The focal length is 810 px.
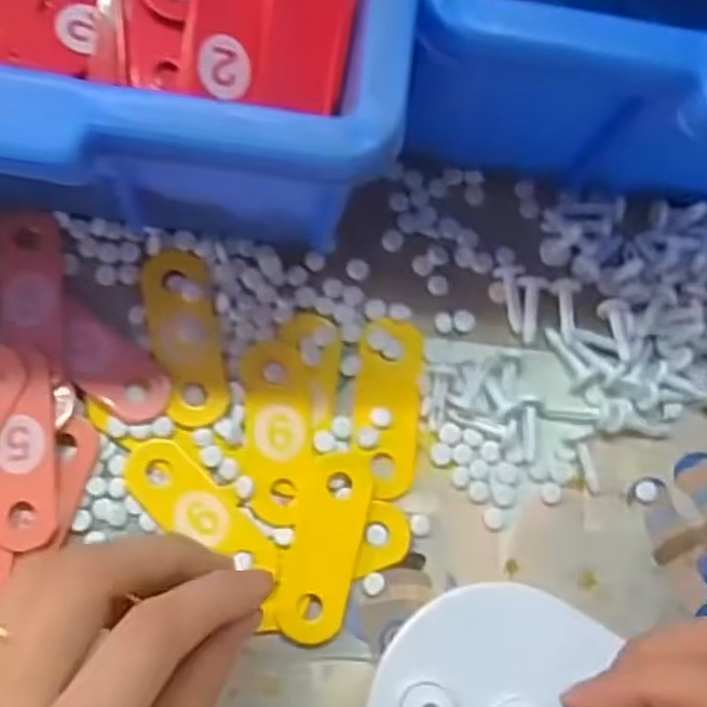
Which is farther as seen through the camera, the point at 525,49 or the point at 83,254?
the point at 83,254

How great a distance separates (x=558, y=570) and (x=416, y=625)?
65 millimetres

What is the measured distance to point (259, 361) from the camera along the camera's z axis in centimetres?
28.3

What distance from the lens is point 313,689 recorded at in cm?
26.1

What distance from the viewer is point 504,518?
285 millimetres

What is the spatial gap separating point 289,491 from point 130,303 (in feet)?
0.286

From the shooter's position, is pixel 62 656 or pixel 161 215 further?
pixel 161 215

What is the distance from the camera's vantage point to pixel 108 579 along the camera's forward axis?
195 millimetres

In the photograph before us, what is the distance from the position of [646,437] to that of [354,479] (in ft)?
0.352

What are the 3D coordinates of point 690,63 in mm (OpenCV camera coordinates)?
(85, -73, 223)

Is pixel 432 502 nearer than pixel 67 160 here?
No

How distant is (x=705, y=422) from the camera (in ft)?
0.997

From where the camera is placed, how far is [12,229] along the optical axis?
0.924ft

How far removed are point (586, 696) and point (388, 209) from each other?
0.179m

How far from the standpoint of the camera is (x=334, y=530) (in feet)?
0.891

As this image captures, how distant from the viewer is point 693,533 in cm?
29.1

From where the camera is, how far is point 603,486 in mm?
292

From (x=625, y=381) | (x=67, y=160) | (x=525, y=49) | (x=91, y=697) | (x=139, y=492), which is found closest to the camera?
(x=91, y=697)

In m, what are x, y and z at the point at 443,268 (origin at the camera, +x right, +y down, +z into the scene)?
(0.032, -0.030, 0.304)

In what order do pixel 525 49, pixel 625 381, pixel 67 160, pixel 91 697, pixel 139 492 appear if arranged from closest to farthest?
pixel 91 697 → pixel 67 160 → pixel 525 49 → pixel 139 492 → pixel 625 381

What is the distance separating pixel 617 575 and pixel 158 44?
236 millimetres

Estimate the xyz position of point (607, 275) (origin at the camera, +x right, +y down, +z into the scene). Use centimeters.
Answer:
(9.1, -2.7, 30.6)

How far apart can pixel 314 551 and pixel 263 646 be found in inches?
1.41
